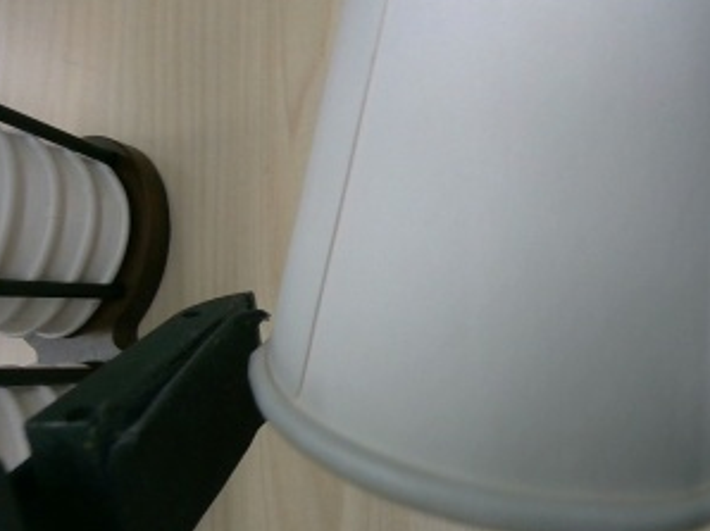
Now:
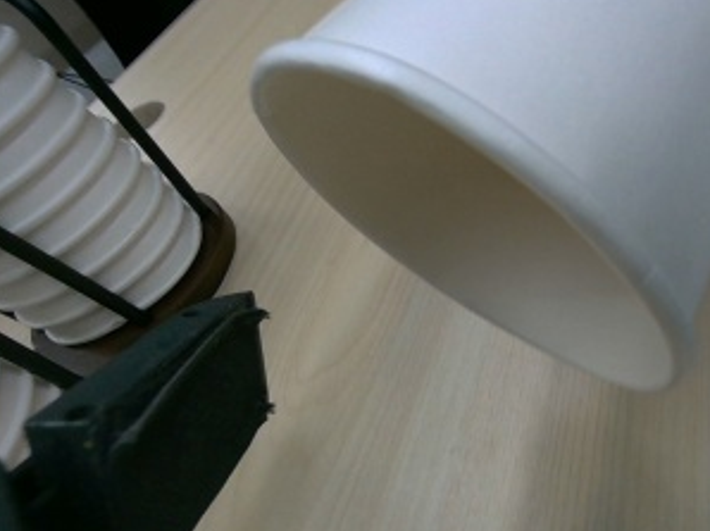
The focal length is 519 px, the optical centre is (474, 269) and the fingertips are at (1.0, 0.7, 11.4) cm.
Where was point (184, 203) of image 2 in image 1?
[84, 158]
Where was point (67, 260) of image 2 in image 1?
[6, 275]
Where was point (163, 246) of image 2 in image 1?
[91, 217]
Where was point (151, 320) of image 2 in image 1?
[124, 289]
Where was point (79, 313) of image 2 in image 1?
[53, 311]
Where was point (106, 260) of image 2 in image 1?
[44, 257]
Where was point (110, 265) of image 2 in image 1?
[51, 259]
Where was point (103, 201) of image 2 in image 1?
out of view
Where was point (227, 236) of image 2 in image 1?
[148, 175]
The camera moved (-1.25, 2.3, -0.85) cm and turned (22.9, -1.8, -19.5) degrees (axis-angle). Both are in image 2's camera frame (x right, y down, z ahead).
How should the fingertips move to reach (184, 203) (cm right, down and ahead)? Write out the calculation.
Match in image 1: (84, 158)
Lens distortion: small
With the camera's turn undone = (84, 158) rotated by (-22.9, 1.8, 19.5) degrees = (148, 251)
Disparity in y = 251 - 203 = 48 px
Pixels from centre = 251 - 269 = -18 px
Depth = (focal length * move down - pixels from centre * move ahead) / disparity = (519 * 2.3 - (-18) * (-0.85)) / 48 = (1193.7 - 15.3) / 48 = 1178.4 / 48 = 24.6 cm
Right of the camera: about -13.9 cm
Down from the camera: about -3.1 cm
Offset = (right, down, depth) - fingertips = (-13.9, -3.1, 24.6) - (1.0, 0.7, 11.4) = (-14.9, -3.8, 13.2) cm
Between the fingers? no
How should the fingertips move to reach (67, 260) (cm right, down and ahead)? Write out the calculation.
Match in image 1: (6, 275)
Lens distortion: small
With the camera's turn undone = (6, 275) rotated by (-22.9, 1.8, 19.5) degrees = (14, 326)
Disparity in y = 326 - 260 = 66 px
Pixels from centre = 326 - 269 = 57 px
Depth = (focal length * move down - pixels from centre * move ahead) / disparity = (519 * 2.3 - 57 * (-0.85)) / 66 = (1193.7 - (-48.45)) / 66 = 1242.15 / 66 = 18.8 cm
Right of the camera: about -14.9 cm
Down from the camera: about -0.3 cm
Offset = (right, down, depth) - fingertips = (-14.9, -0.3, 18.8) - (1.0, 0.7, 11.4) = (-15.9, -1.0, 7.4) cm
Between the fingers? no
